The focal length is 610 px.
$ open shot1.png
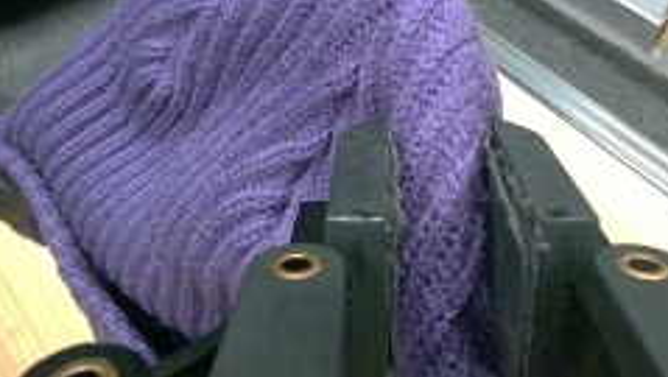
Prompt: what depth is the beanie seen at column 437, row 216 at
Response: It's roughly 0.094 m from the lens.

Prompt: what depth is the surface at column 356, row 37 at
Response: It's roughly 0.116 m from the lens.

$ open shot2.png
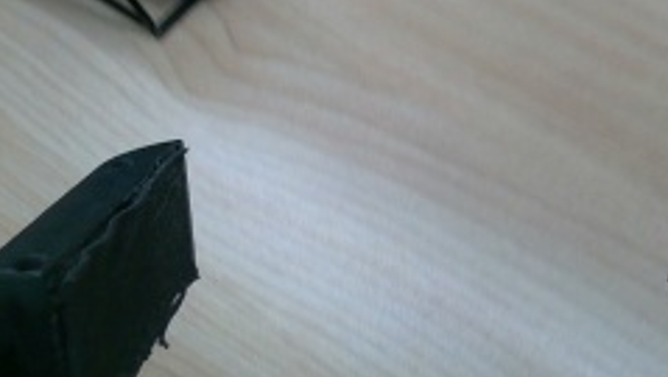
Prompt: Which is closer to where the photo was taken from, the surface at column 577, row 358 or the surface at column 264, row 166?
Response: The surface at column 577, row 358 is closest.

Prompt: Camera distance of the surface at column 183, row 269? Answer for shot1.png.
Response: Close to 0.144 m.

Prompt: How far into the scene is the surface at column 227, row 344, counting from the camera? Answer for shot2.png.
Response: That's 0.196 m.

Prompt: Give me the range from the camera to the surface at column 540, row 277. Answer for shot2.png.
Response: Roughly 0.189 m.

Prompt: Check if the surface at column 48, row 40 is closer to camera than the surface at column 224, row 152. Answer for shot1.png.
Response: no

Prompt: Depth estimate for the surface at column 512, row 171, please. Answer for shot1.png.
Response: 0.088 m.

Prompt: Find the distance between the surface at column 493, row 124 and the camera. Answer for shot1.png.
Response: Roughly 0.104 m.

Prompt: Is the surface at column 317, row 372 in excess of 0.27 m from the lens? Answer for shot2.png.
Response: no

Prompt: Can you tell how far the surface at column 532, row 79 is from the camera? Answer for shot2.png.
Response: 0.216 m, roughly.

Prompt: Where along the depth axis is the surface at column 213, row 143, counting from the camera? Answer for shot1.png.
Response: I'd say 0.145 m.

